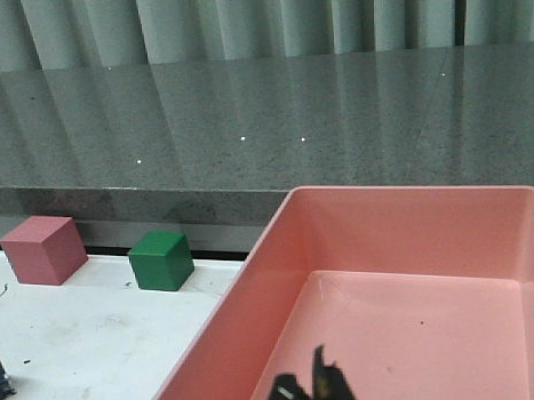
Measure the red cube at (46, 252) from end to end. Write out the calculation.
Real size ≈ 8.8 cm
Edges: (30, 219), (61, 282)
Size in the image = sqrt((61 - 30)^2 + (282 - 219)^2) = 70 px
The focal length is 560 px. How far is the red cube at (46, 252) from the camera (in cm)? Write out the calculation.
Distance = focal length * real size / size in the image = 560 * 8.8 / 70 = 70.4 cm
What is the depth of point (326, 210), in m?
0.581
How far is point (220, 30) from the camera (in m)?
1.183
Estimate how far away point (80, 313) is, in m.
0.619
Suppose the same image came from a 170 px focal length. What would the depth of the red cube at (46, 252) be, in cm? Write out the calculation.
Distance = focal length * real size / size in the image = 170 * 8.8 / 70 = 21.4 cm
